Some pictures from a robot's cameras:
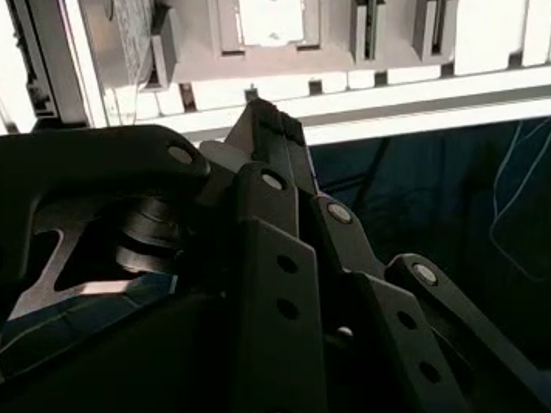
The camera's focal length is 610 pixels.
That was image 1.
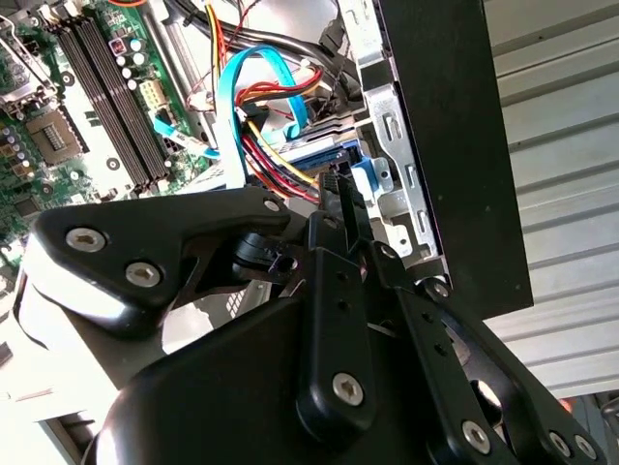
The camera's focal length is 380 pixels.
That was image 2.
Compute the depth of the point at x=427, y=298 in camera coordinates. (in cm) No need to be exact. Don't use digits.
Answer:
Twelve centimetres
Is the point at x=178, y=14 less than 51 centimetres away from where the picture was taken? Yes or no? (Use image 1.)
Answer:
Yes
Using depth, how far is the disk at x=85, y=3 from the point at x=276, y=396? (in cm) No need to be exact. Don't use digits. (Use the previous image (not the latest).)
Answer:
Seventeen centimetres
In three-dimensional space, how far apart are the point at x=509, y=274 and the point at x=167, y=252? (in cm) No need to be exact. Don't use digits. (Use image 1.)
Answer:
One hundred sixty-seven centimetres
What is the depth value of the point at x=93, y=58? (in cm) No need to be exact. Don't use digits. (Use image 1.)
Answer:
Twenty-one centimetres
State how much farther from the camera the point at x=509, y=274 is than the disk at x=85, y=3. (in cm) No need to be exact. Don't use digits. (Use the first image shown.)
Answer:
One hundred forty-five centimetres
